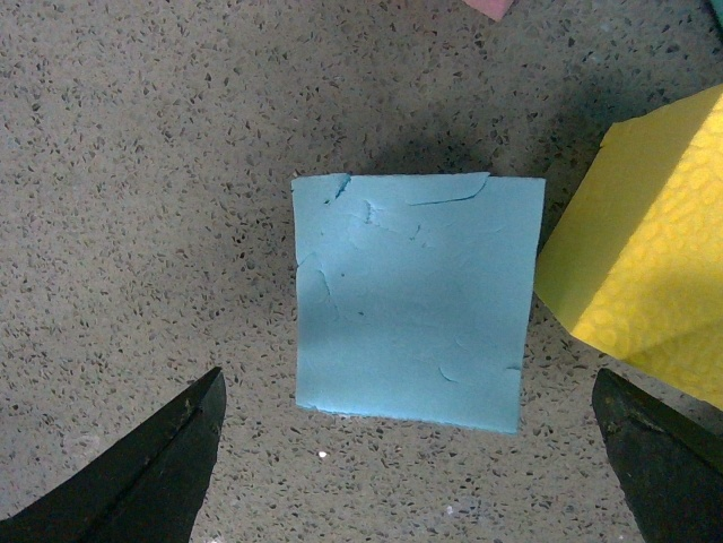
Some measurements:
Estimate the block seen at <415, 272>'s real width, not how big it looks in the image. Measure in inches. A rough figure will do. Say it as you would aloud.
two inches

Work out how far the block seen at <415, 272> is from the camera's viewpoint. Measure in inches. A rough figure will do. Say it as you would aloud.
four inches

